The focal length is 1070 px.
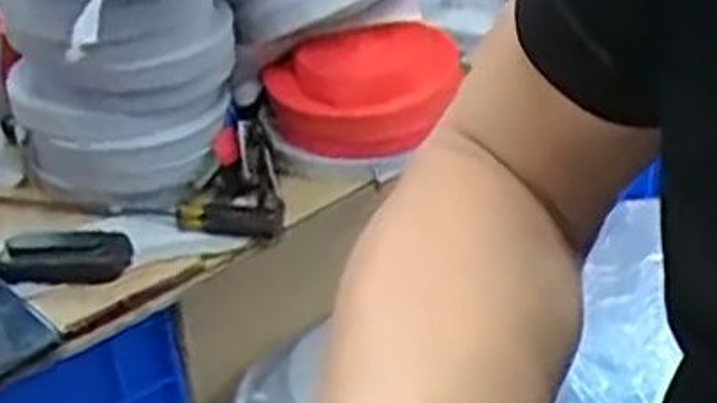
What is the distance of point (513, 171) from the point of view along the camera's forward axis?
37.1 centimetres

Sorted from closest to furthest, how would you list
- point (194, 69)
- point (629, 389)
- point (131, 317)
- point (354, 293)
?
point (354, 293) → point (629, 389) → point (131, 317) → point (194, 69)

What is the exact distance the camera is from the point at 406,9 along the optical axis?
3.664 ft

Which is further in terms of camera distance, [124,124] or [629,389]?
[124,124]

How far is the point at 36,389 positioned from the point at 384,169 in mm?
377

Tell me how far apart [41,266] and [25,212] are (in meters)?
0.126

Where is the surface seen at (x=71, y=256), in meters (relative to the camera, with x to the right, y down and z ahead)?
(-0.242, 0.046, 0.915)

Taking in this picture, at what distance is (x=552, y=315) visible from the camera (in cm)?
36.4

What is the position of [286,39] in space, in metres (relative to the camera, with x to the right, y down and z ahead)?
(-0.073, -0.163, 1.093)

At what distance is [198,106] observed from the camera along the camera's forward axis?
3.325 feet

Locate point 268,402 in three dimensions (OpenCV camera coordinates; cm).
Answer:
(-8.9, 19.9, 106.2)

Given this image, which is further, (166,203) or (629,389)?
(166,203)

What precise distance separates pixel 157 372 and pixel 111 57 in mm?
302

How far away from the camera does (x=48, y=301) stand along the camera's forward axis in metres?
0.902

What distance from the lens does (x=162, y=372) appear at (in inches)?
40.51

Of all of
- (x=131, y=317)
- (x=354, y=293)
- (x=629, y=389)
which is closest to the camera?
(x=354, y=293)

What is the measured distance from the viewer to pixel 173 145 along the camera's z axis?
999mm

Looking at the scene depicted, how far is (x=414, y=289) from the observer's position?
1.153 ft

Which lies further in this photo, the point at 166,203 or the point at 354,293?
the point at 166,203

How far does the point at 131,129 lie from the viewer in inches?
38.11

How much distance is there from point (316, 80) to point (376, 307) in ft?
2.350

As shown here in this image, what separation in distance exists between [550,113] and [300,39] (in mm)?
756

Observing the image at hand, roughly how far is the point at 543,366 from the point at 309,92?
0.712 metres
